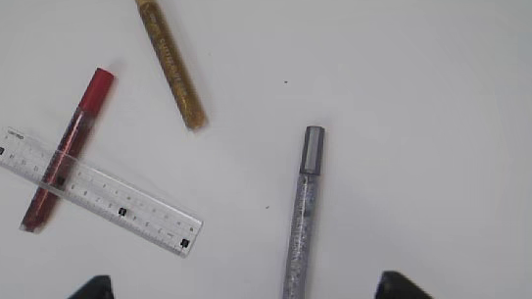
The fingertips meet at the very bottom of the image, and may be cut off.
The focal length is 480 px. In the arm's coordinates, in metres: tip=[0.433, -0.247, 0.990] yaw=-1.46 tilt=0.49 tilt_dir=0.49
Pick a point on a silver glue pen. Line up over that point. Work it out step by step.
Silver glue pen: pixel (293, 297)
Spot straight below the gripper: (294, 233)
Offset right in the image: about -0.001 m
Offset up in the image: about -0.041 m
Image right, in the arm's axes = (cos(yaw), sin(yaw)) = (cos(-1.46), sin(-1.46)) = (0.111, -0.994)
Image up, in the arm's axes = (-sin(yaw), cos(yaw)) = (0.994, 0.111)
Move = offset right * image right + offset up * image up = -0.001 * (0.111, -0.994) + (-0.041) * (0.994, 0.111) = (-0.041, -0.004) m
Target = tip + move = (0.433, -0.247) + (-0.041, -0.004) = (0.392, -0.251) m
Length of the move = sqrt((-0.041)^2 + (-0.004)^2) = 0.041 m
Lined up before moving (within 0.02 m)? 0.041 >= 0.02, so no
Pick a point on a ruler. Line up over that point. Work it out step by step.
Ruler: pixel (92, 189)
Spot straight below the gripper: (294, 233)
Offset right in the image: about -0.145 m
Offset up in the image: about 0.029 m
Image right, in the arm's axes = (cos(yaw), sin(yaw)) = (cos(-1.46), sin(-1.46)) = (0.111, -0.994)
Image up, in the arm's axes = (-sin(yaw), cos(yaw)) = (0.994, 0.111)
Move = offset right * image right + offset up * image up = -0.145 * (0.111, -0.994) + 0.029 * (0.994, 0.111) = (0.013, 0.147) m
Target = tip + move = (0.433, -0.247) + (0.013, 0.147) = (0.446, -0.100) m
Length of the move = sqrt(0.013^2 + 0.147^2) = 0.148 m
Lined up before moving (within 0.02 m)? 0.148 >= 0.02, so no
